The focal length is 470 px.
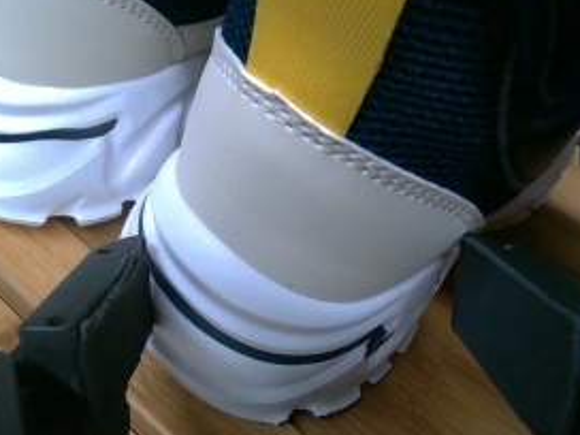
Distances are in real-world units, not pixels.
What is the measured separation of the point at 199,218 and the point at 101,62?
51mm

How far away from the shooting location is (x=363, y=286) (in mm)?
95

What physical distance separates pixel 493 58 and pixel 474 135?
0.041 feet

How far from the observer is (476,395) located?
0.434ft

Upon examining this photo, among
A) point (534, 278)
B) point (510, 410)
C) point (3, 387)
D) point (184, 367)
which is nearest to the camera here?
point (3, 387)

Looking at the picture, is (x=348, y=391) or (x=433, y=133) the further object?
(x=348, y=391)

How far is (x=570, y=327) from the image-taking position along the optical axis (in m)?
0.067

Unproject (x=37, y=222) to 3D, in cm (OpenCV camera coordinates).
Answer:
(-7.1, 0.1, 12.6)

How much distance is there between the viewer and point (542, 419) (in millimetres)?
73

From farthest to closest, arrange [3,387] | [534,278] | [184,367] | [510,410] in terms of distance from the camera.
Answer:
[510,410] → [184,367] → [534,278] → [3,387]

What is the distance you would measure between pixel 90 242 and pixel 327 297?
3.03 inches

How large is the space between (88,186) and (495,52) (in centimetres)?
10.4

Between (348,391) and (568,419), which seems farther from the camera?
(348,391)

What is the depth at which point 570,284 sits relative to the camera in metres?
0.075

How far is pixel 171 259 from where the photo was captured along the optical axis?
8.7 centimetres

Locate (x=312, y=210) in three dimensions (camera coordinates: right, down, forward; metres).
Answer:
(0.004, -0.001, 0.083)

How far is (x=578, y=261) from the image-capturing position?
17.9 cm

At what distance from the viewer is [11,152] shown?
0.115 m

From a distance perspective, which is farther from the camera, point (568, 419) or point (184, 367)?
point (184, 367)

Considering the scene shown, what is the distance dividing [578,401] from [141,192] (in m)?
0.115

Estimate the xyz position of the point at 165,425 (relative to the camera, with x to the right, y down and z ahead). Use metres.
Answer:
(-0.030, 0.051, 0.110)

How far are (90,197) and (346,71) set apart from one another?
88 millimetres

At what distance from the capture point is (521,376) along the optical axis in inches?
3.07
